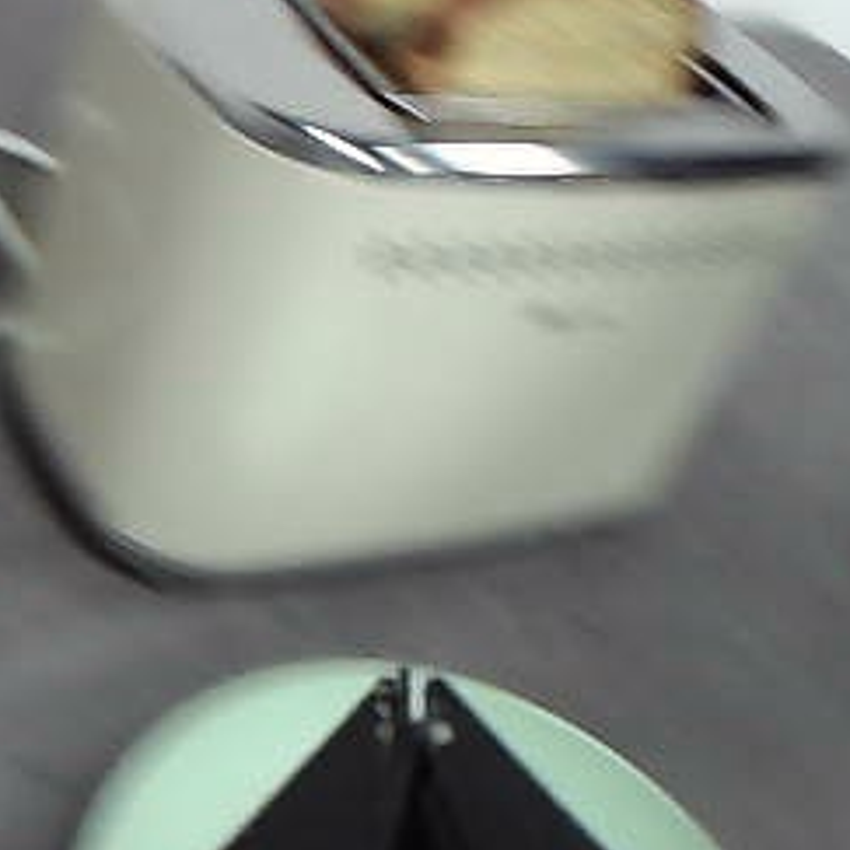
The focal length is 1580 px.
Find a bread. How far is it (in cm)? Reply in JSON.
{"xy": [589, 22], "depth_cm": 46.7}
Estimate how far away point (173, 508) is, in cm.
49.2
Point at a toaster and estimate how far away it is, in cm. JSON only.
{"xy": [358, 320], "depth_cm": 45.4}
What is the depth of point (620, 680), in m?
0.557
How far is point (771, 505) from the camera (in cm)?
68.0
